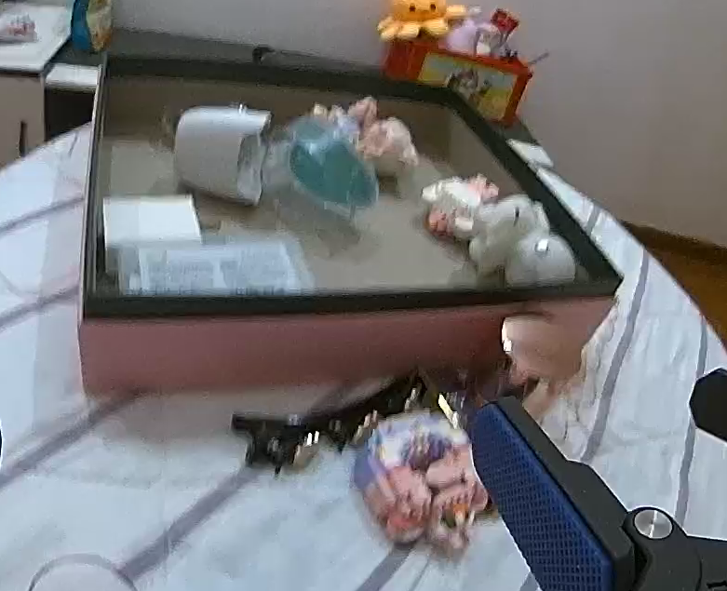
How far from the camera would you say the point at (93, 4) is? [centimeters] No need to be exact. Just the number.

104

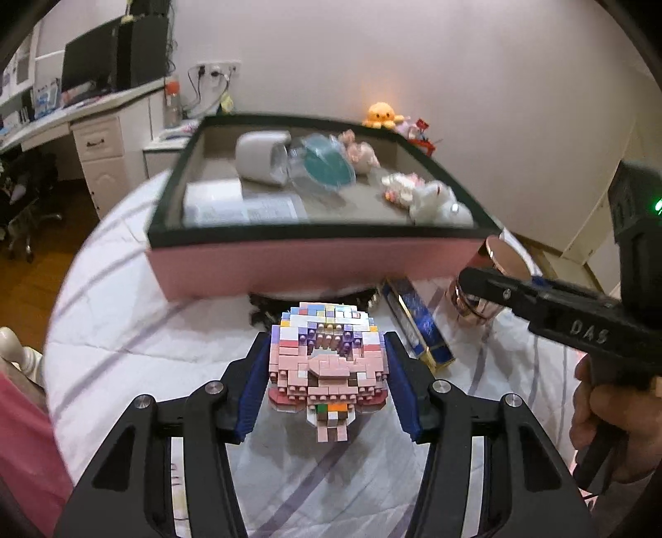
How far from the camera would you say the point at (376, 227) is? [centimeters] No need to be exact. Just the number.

15

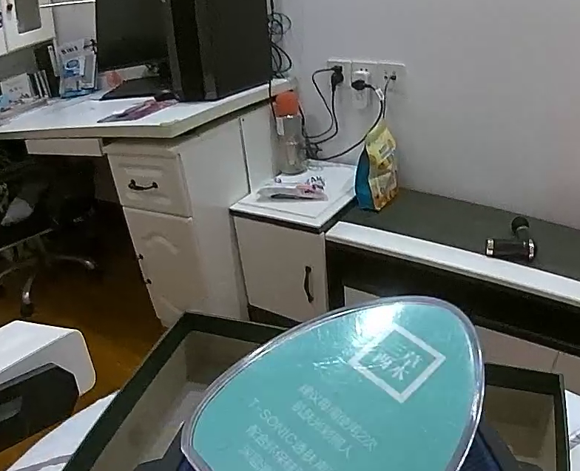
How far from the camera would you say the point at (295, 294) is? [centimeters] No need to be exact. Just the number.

130

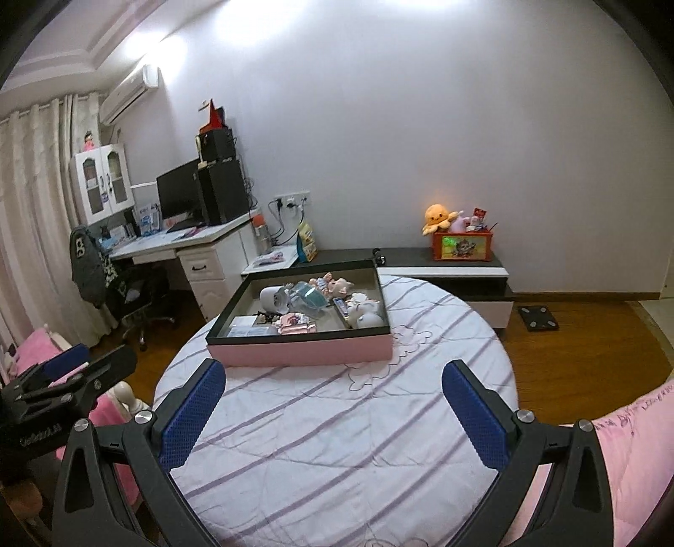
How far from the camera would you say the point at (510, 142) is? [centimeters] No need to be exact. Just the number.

103

